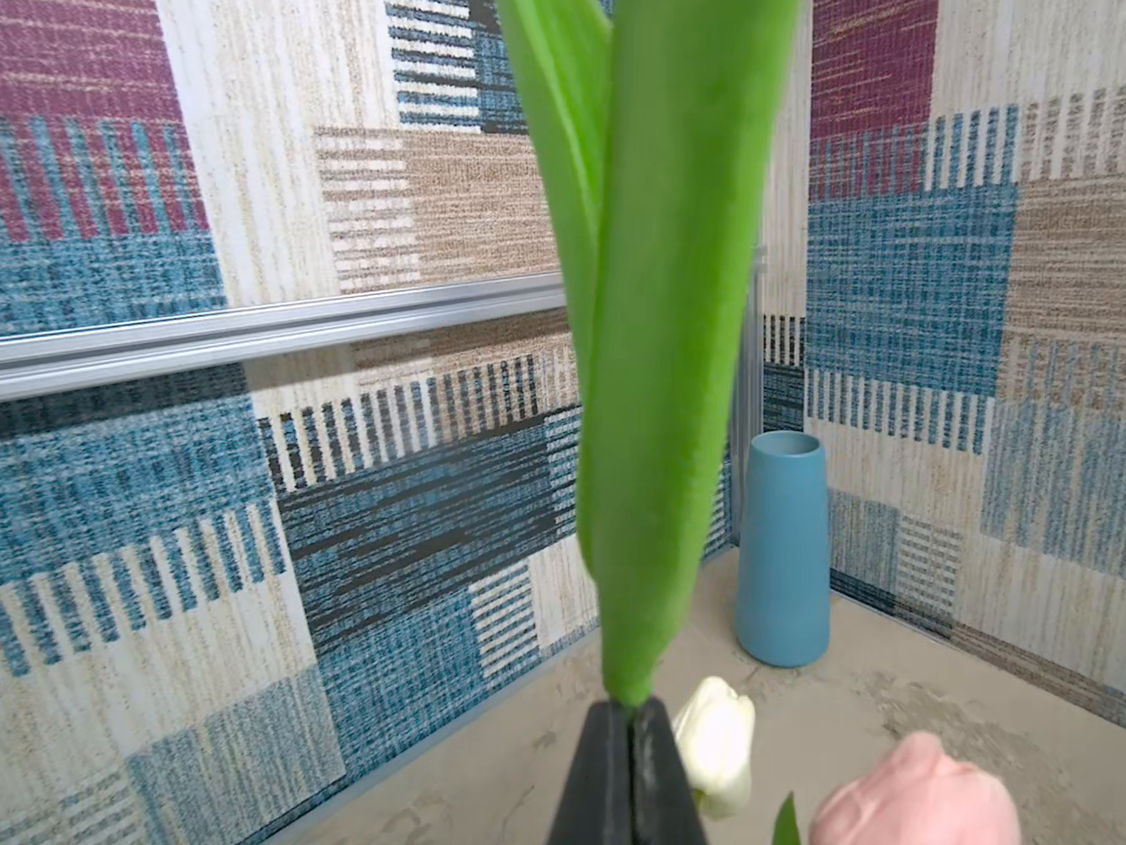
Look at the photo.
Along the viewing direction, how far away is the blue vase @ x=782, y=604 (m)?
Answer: 0.567 m
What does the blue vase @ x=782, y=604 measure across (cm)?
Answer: 8.5 cm
